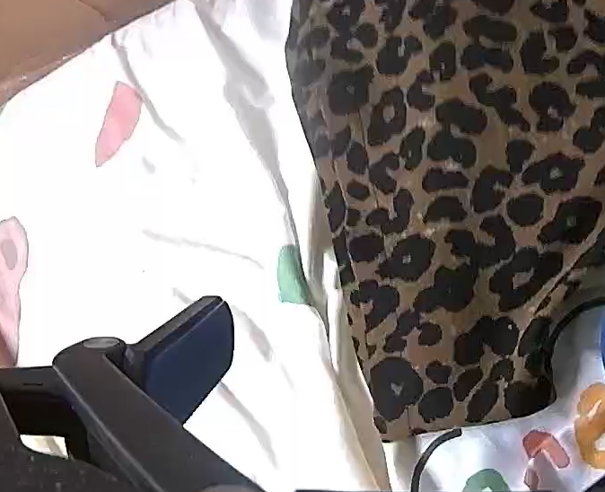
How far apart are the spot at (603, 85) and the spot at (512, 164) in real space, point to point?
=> Straight line: 5.9 centimeters.
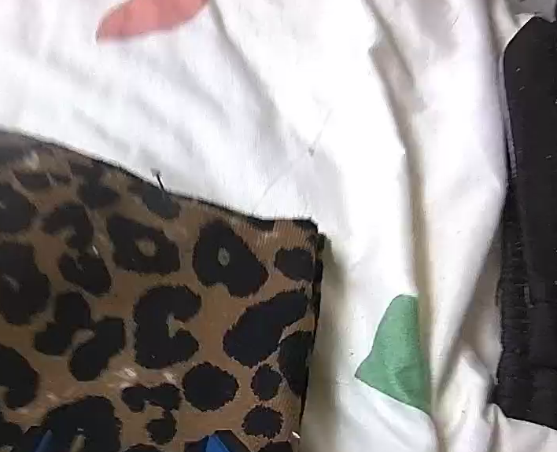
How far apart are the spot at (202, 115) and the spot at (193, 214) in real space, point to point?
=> Straight line: 7.7 centimeters.
